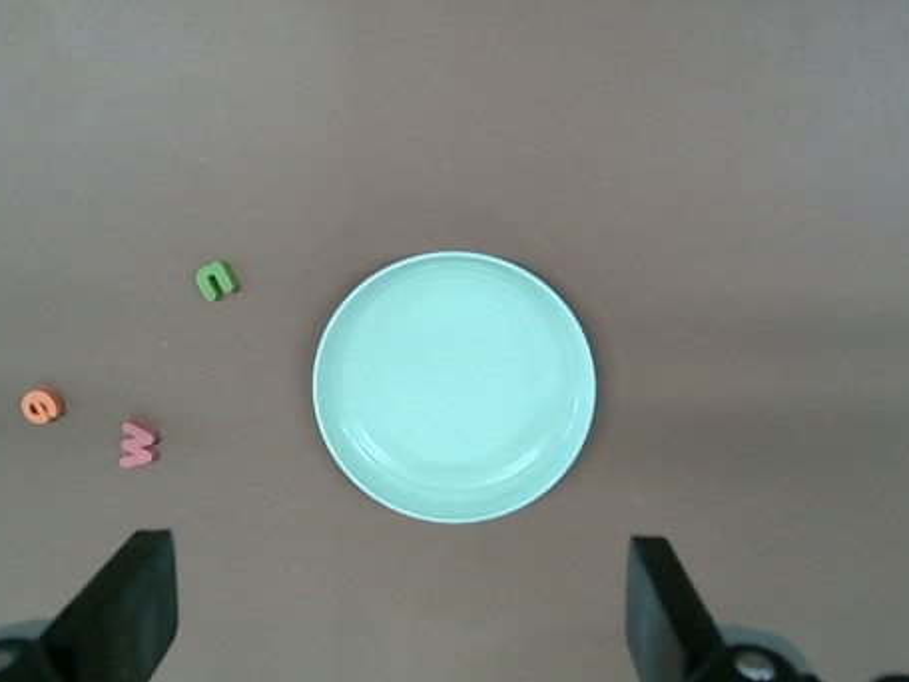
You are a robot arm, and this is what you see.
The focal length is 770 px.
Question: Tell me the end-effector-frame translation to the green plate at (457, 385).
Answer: 1.3 cm to the right / 6.8 cm down / 39.2 cm forward

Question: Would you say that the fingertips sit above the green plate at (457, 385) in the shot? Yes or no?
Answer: no

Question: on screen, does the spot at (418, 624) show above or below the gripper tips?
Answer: below

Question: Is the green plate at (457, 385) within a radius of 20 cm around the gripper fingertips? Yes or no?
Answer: no

